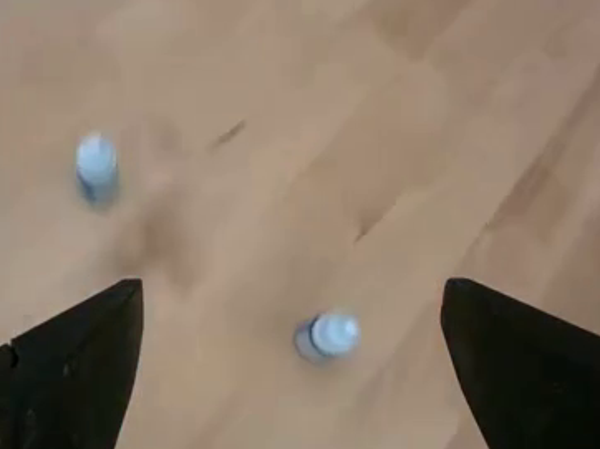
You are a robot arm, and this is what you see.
**Could you tell me how far to the left or right the white-capped bottle near (327, 337) is from the fingers (cm)? No need to be exact.**
right by 3 cm

**Find the gripper-frame vertical offset from the pointing axis to the white-capped bottle near (327, 337). Report lengths in cm. No need to be exact.**
down by 7 cm

**if the hand moves 5 cm straight ahead, does it still fall short of the white-capped bottle near (327, 337)
Return a boolean.**
true

